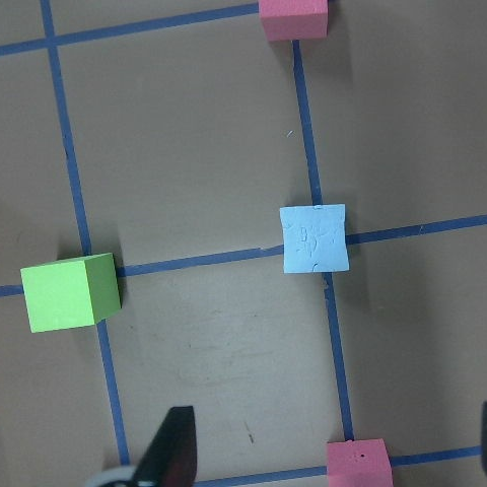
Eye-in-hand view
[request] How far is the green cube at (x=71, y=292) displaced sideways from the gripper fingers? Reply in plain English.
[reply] The lateral move that lines the hand up with the green cube at (x=71, y=292) is 22.5 cm left.
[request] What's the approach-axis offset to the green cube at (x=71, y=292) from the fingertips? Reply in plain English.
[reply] The remaining forward travel before the fingers are even with the green cube at (x=71, y=292) is 27.7 cm.
